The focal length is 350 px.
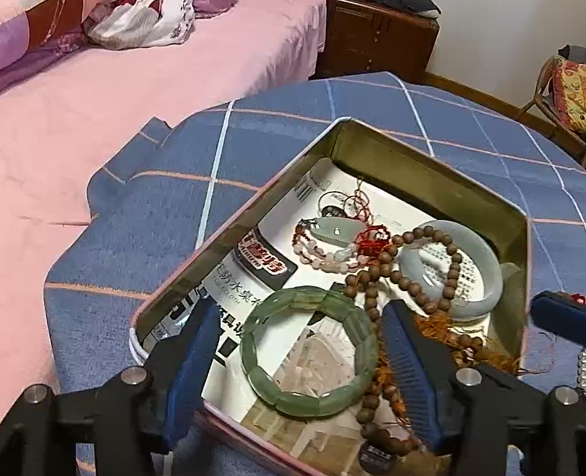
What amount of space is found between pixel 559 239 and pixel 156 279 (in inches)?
12.90

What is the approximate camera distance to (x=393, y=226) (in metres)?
0.233

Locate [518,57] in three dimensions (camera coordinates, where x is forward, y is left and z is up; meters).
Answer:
(1.584, -1.341, 1.053)

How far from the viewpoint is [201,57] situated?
68.9 centimetres

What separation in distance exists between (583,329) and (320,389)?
0.125m

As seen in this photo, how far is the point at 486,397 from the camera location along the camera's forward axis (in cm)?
6.6

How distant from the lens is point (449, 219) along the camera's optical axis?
23.6 centimetres

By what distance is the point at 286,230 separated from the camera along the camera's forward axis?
0.681 ft

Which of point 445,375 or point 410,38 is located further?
point 410,38

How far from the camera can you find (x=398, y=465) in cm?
13.2

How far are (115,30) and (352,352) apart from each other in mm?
845

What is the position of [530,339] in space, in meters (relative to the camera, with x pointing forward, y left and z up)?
(0.191, -0.157, -0.070)

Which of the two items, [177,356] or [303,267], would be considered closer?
[177,356]

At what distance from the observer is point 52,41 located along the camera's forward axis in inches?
22.45

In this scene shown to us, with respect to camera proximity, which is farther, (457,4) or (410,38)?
(457,4)

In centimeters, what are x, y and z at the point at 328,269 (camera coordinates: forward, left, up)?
(19.7, -2.0, -1.7)

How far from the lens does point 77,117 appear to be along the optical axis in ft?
1.583

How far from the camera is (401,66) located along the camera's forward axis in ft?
4.831

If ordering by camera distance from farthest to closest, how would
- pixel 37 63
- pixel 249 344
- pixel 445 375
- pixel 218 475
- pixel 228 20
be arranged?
pixel 228 20 → pixel 37 63 → pixel 249 344 → pixel 218 475 → pixel 445 375

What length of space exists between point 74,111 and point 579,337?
678 mm

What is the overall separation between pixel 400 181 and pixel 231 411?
0.184 m

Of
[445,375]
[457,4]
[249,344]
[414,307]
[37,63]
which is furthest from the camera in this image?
[457,4]

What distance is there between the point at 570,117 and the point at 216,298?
4.866 ft
